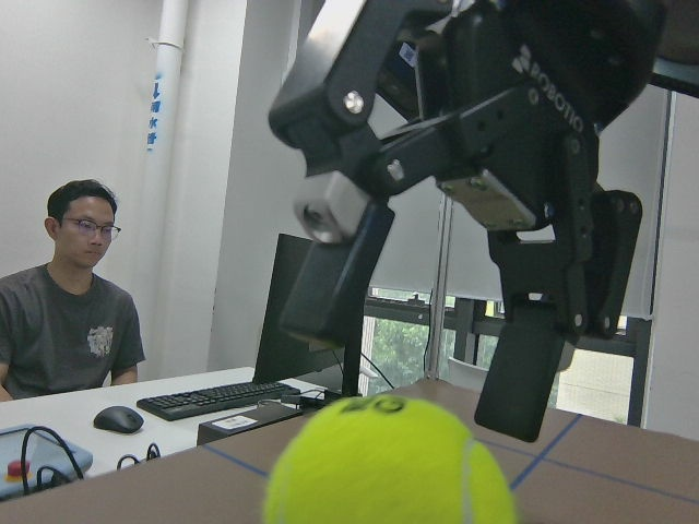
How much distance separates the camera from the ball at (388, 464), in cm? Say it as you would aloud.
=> Eleven centimetres
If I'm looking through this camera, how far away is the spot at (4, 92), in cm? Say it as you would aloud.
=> Two hundred ten centimetres
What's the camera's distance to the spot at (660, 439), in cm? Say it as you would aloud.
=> One hundred four centimetres
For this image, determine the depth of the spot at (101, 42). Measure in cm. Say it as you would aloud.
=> Two hundred forty-two centimetres
